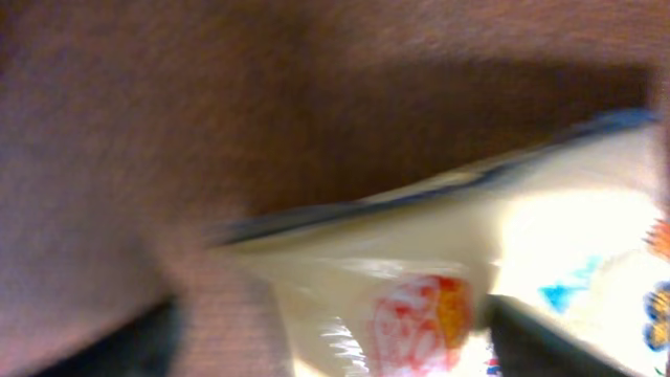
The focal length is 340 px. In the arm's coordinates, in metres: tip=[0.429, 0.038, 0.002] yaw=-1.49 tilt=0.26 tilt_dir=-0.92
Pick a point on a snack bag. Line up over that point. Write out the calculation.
Snack bag: at (384, 265)
Spot straight below the gripper: (330, 310)
Error right in the image ≈ 0.015 m
Error up in the image ≈ 0.013 m
Image right, in the arm's axes = (cos(yaw), sin(yaw)) = (cos(-1.49), sin(-1.49)) = (0.081, -0.997)
Image up, in the arm's axes = (-sin(yaw), cos(yaw)) = (0.997, 0.081)
Move = error right · image right + error up · image up = 0.015 · (0.081, -0.997) + 0.013 · (0.997, 0.081) = (0.014, -0.014) m
New position = tip + move = (0.429, 0.038) + (0.014, -0.014) = (0.443, 0.024) m
Length of the move = √(0.014² + (-0.014)²) = 0.01980 m
Lined up to begin with (within 0.02 m)? 0.01980 < 0.02, so yes
